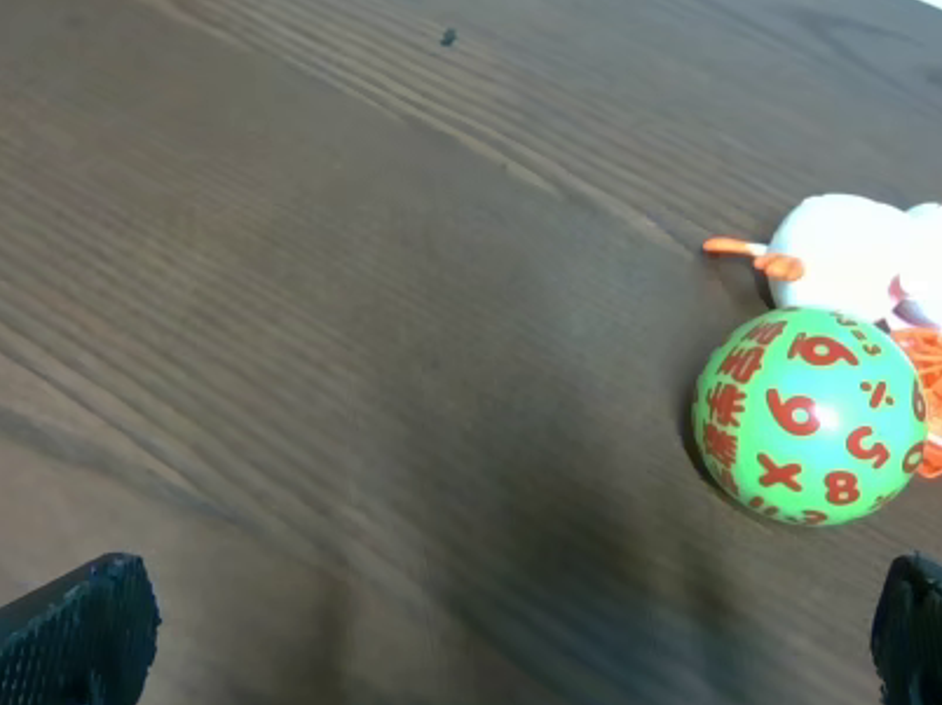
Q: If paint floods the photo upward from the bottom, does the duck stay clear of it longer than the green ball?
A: yes
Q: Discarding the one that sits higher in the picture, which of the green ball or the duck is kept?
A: the green ball
